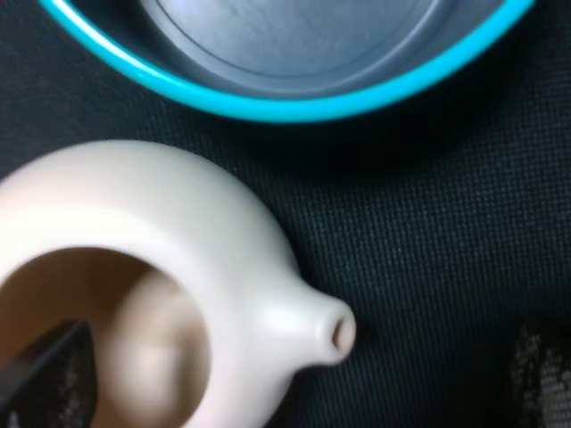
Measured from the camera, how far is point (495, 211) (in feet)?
0.56

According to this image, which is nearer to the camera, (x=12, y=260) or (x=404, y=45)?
(x=12, y=260)

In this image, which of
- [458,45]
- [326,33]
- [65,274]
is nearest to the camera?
[458,45]

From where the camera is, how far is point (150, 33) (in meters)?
0.16

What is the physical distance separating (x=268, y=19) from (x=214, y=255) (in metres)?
0.08

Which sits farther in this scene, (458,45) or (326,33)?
(326,33)

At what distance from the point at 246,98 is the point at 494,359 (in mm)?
128

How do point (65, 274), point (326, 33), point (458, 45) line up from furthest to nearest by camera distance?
point (326, 33) > point (65, 274) > point (458, 45)

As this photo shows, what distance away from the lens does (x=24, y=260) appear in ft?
0.39

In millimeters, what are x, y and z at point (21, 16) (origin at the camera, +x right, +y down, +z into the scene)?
(-78, -59, 162)

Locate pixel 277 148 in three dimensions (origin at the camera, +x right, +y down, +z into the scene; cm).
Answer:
(-0.3, -2.1, 16.8)

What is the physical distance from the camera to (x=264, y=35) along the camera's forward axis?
16.3cm

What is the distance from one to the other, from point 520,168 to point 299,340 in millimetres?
94

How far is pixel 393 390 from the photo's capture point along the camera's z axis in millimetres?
181

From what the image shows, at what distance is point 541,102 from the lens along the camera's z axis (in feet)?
0.54

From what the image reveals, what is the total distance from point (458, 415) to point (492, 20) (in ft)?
0.43

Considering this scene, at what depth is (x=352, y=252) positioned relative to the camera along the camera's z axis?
0.569 ft

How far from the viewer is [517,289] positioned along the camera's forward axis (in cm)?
17.4

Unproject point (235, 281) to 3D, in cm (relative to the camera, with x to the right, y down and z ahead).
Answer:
(-1.1, 1.5, 12.1)

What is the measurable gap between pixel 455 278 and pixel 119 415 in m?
0.11

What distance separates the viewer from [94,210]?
119mm

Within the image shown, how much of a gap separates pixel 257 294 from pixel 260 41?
8.1cm

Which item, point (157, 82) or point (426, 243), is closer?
point (157, 82)
